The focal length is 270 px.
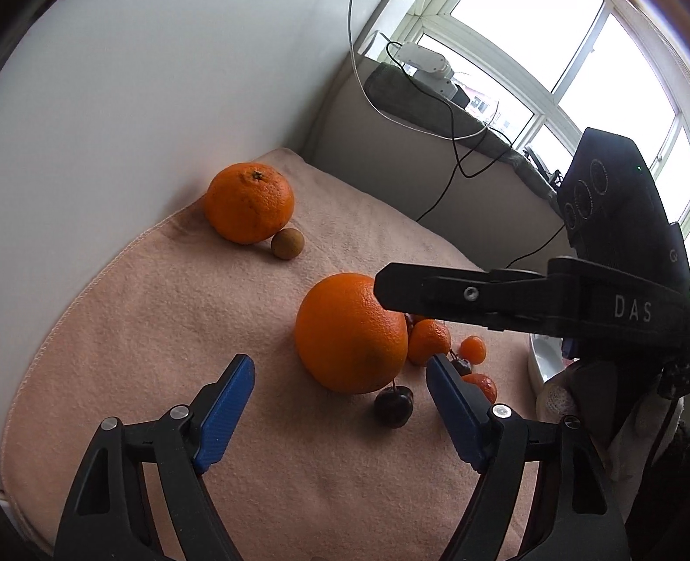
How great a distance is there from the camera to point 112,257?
121mm

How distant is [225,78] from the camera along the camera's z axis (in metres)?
0.136

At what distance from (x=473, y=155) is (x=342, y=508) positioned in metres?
0.523

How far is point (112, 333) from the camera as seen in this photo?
10.4 centimetres

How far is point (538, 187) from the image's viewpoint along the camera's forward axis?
0.415 m

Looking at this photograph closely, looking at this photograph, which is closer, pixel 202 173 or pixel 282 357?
pixel 282 357

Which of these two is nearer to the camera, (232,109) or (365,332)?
(365,332)

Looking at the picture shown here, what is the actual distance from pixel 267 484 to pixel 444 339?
0.154 meters

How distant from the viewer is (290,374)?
0.148m

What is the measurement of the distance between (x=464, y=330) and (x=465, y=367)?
0.239 ft

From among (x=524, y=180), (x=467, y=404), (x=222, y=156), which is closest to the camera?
(x=467, y=404)

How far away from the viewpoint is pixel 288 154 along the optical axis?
0.342 m

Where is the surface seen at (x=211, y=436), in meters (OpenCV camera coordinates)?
(-0.040, 0.047, 0.065)

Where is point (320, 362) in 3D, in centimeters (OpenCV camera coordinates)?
(-1.3, 4.2, 13.3)

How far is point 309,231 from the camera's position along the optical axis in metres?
0.253

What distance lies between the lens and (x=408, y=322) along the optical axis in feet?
0.678

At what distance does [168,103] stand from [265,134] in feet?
0.619

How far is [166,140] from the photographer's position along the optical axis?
123 millimetres

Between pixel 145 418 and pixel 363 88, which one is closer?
pixel 145 418

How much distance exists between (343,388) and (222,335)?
0.075m

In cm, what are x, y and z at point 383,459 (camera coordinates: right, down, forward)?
(2.4, 10.6, 13.4)

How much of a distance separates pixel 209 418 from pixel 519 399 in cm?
29.5

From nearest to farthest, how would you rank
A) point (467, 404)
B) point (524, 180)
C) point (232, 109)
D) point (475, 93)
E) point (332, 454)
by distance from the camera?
point (467, 404), point (332, 454), point (232, 109), point (524, 180), point (475, 93)
